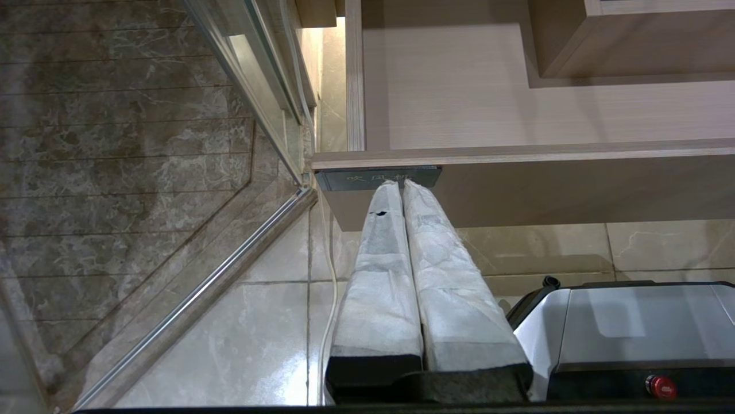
What is the true 3D distance from the spot at pixel 60,99 to the spot at pixel 580,29?
[1] 0.88 m
[2] 1.95 m
[3] 1.31 m
Answer:
[1]
what is distance of the spot at pixel 60,99 to the camera
[1] 0.72 m
[2] 2.14 m
[3] 0.42 m
[4] 1.24 m
Answer:
[1]
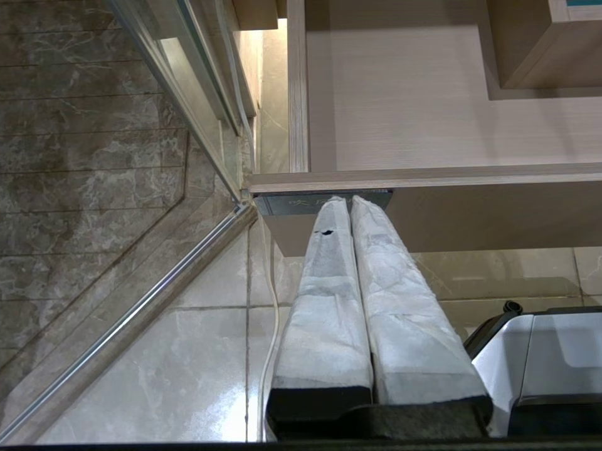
What is the true 3D distance from the spot at pixel 335,170 to the spot at pixel 63,194?
[1] 0.15 m
[2] 0.27 m
[3] 0.48 m
Answer:
[3]
what is distance of the spot at pixel 229,371 to the camera
[1] 0.34 m
[2] 0.19 m
[3] 0.61 m
Answer:
[3]
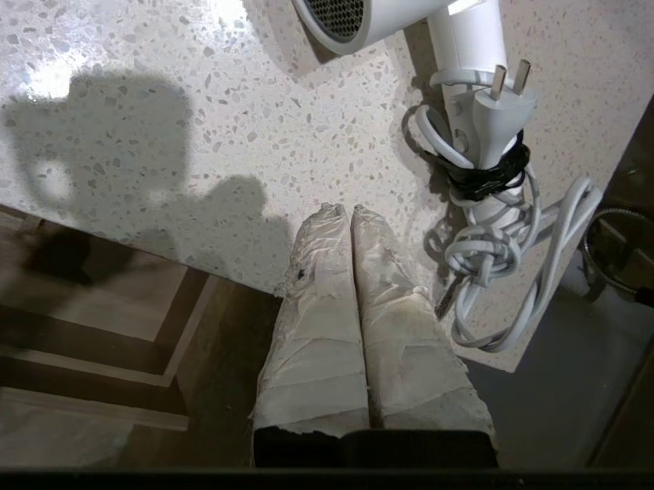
What is the true 3D distance from the spot at pixel 419,201 to the spot at pixel 218,118?
[1] 0.25 m
[2] 0.06 m
[3] 0.03 m
[4] 0.13 m
Answer:
[4]
what is distance of the spot at pixel 612,49 to the camera
[1] 0.09 m
[2] 0.56 m
[3] 0.31 m
[4] 0.17 m
Answer:
[3]
